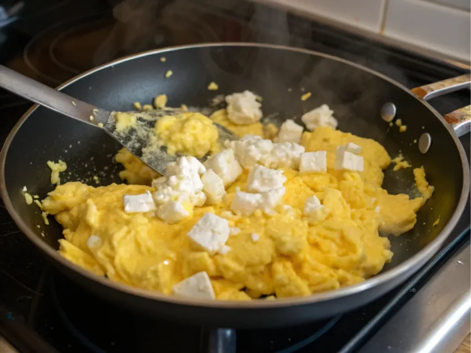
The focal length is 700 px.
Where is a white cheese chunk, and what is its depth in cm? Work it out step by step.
Pixel: (266, 153)
Opposite edges: (227, 146), (300, 156)
Apparent size = sqrt((300 - 227)**2 + (156 - 146)**2) = 74 px
Actual size ~ 4.8 cm
Distance = focal length * actual size / apparent size = 700 * 4.8 / 74 = 45.4 cm
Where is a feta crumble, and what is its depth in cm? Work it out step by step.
Pixel: (195, 287)
Opposite edges: (171, 288), (212, 286)
Apparent size = sqrt((212 - 171)**2 + (288 - 286)**2) = 41 px
Actual size ~ 2.1 cm
Distance = focal length * actual size / apparent size = 700 * 2.1 / 41 = 35.9 cm
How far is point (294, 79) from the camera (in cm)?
52.6
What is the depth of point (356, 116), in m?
0.509
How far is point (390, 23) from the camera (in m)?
0.548
